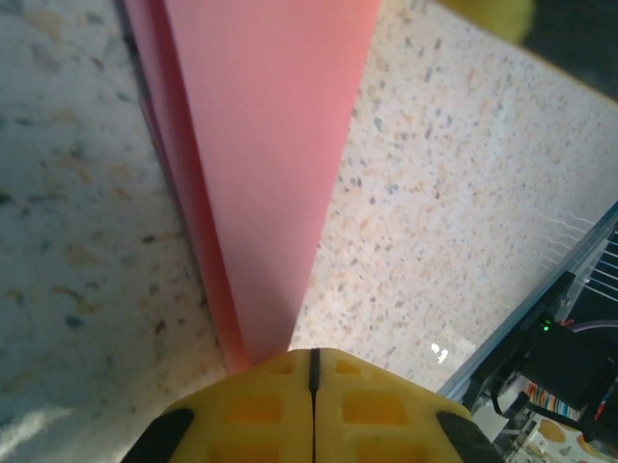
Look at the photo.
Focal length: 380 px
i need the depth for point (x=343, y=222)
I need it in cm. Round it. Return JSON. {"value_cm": 10}
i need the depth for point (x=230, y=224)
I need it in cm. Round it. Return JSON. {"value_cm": 5}
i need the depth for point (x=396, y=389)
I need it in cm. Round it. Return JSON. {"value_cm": 7}
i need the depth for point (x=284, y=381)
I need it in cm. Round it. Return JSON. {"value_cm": 7}
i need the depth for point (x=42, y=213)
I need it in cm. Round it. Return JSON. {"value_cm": 5}
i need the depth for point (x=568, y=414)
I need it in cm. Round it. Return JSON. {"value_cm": 34}
